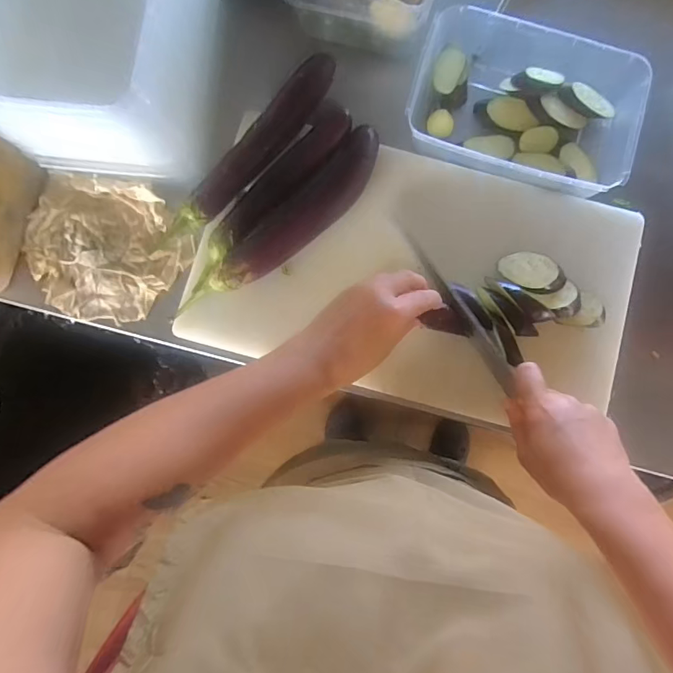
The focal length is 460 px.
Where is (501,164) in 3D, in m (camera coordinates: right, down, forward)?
(0.161, -0.167, 0.417)

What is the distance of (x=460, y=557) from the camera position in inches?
8.25

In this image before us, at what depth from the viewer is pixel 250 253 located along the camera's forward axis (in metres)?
0.46

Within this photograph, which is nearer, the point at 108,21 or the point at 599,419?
the point at 599,419

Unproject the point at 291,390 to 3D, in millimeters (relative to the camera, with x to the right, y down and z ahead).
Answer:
(-30, 39, 350)

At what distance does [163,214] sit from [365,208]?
207mm

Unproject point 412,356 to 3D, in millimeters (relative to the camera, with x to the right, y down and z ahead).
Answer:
(79, 18, 450)

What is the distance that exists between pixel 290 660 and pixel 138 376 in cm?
88.3

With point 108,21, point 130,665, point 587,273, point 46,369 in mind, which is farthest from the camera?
point 46,369

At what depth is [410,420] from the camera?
4.393 ft

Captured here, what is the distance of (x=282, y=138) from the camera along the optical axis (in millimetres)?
456

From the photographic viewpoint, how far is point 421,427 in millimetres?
1344

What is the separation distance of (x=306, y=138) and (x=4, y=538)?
38.1cm

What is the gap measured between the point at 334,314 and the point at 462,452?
0.98 m

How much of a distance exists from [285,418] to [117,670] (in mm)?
178

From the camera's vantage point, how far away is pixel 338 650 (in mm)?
184

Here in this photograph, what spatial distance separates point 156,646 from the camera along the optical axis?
19.3cm

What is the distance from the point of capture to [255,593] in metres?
0.20

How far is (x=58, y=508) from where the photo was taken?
0.961ft

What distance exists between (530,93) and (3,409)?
3.024ft

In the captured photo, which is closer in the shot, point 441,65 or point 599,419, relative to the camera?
point 599,419

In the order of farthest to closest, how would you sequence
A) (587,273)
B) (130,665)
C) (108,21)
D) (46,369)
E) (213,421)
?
(46,369), (108,21), (587,273), (213,421), (130,665)

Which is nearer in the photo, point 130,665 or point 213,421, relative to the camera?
point 130,665
